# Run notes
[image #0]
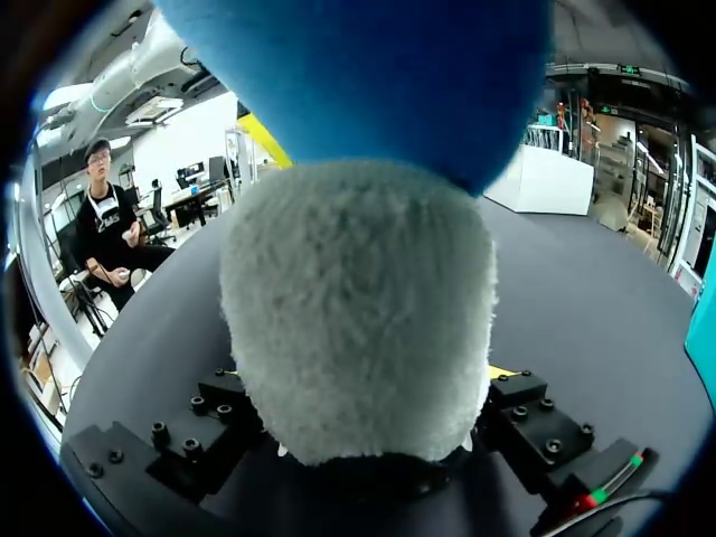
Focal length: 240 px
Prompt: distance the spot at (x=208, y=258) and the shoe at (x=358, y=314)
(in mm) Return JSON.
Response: {"estimate_mm": 349}

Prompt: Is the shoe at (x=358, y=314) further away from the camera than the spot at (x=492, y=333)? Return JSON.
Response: {"estimate": false}

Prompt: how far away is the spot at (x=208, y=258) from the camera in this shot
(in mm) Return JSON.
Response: {"estimate_mm": 289}

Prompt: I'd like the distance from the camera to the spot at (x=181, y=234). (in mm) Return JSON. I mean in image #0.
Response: {"estimate_mm": 3103}

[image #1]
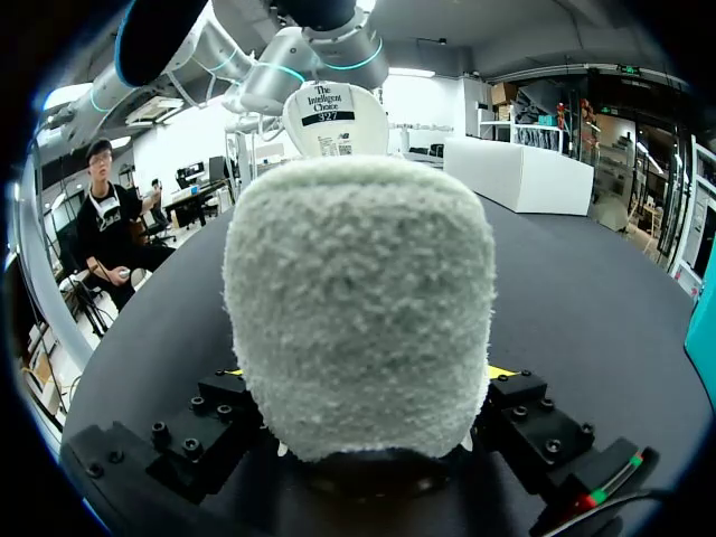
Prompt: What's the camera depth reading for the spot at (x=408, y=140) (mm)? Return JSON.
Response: {"estimate_mm": 3430}

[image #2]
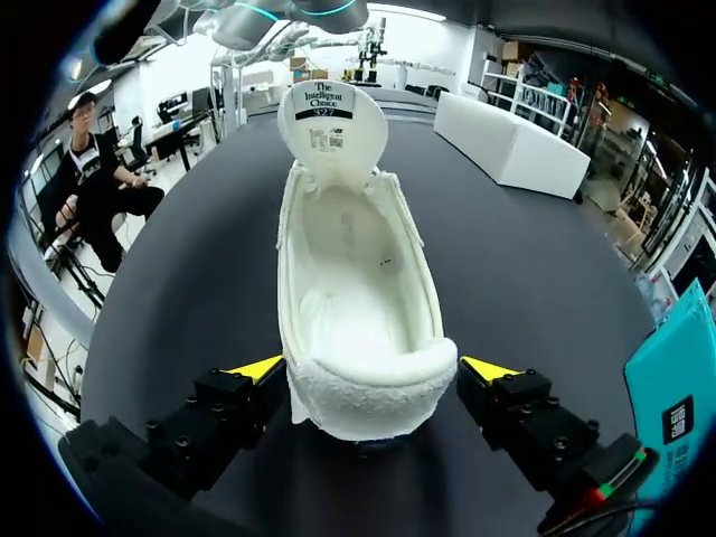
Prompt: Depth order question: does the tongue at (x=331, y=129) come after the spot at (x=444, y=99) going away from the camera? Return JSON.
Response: {"estimate": false}

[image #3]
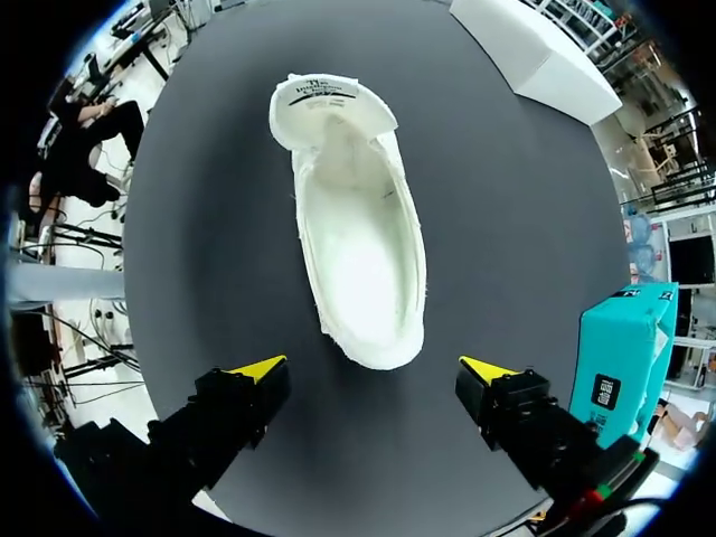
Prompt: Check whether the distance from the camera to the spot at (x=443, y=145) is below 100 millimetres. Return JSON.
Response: {"estimate": false}

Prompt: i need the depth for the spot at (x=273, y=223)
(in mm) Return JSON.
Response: {"estimate_mm": 225}

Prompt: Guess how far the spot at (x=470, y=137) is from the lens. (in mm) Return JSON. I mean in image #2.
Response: {"estimate_mm": 457}

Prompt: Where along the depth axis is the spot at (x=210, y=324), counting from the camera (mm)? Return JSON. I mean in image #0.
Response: {"estimate_mm": 170}

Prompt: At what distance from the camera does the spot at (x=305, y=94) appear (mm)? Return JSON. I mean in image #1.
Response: {"estimate_mm": 112}

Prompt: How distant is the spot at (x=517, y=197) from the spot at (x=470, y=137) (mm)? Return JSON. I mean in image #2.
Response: {"estimate_mm": 198}

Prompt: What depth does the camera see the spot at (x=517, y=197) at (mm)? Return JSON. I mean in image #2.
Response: {"estimate_mm": 385}

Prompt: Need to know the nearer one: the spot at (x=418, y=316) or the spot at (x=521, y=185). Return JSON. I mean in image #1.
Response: {"estimate": "spot at (x=418, y=316)"}

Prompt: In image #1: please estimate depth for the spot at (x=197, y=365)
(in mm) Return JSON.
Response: {"estimate_mm": 132}

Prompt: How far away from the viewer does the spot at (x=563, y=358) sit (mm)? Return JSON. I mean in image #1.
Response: {"estimate_mm": 122}

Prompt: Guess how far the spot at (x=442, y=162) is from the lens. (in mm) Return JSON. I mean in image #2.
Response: {"estimate_mm": 440}

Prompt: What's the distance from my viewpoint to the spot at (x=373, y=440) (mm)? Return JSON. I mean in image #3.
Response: {"estimate_mm": 230}

